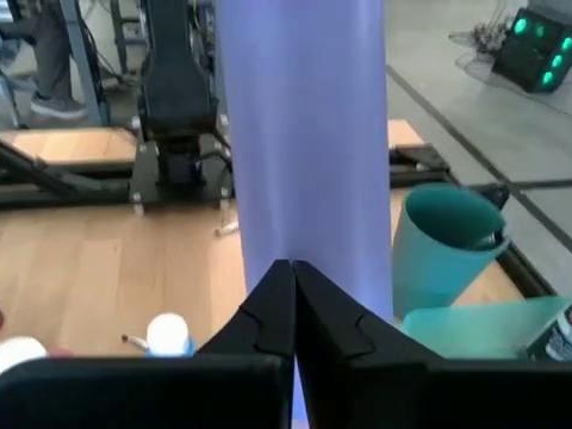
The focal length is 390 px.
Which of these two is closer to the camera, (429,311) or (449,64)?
(429,311)

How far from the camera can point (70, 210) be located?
463 millimetres

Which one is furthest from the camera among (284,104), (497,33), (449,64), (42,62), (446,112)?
(497,33)

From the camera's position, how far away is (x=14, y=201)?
0.445 meters

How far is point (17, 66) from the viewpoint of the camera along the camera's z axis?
2.186 m

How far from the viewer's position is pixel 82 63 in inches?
58.84

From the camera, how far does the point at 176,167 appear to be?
1.524 feet

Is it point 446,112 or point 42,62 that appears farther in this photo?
point 446,112

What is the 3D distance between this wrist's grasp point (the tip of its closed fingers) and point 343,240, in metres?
0.018

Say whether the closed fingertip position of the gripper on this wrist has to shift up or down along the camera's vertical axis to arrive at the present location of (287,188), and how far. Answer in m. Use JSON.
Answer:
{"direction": "up", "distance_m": 0.025}

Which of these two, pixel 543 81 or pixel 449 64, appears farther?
pixel 449 64

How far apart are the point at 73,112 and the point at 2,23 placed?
64.7 centimetres

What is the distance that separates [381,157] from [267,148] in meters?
0.034

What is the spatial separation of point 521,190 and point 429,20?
116.16 inches

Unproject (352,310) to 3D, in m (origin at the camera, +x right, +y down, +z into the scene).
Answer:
(0.013, 0.018, 0.076)

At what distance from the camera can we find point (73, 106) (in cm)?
207.3

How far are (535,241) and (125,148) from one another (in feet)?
5.921

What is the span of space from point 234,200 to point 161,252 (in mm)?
122

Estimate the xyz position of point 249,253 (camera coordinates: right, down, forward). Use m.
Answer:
(-0.012, 0.012, 0.123)

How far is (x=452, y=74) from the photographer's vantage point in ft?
10.446

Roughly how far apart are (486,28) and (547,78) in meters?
1.294

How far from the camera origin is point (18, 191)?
456 mm

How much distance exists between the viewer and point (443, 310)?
329 mm

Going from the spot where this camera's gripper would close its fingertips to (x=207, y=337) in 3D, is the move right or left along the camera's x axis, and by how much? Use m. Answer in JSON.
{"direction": "left", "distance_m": 0.076}

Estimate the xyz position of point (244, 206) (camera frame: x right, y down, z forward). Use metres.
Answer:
(-0.013, -0.002, 0.119)

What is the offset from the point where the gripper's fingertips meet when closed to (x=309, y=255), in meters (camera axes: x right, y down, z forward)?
(0.004, -0.006, 0.003)

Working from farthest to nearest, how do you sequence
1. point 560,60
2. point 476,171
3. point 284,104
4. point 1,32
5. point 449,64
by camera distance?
point 449,64 > point 560,60 > point 476,171 > point 1,32 > point 284,104
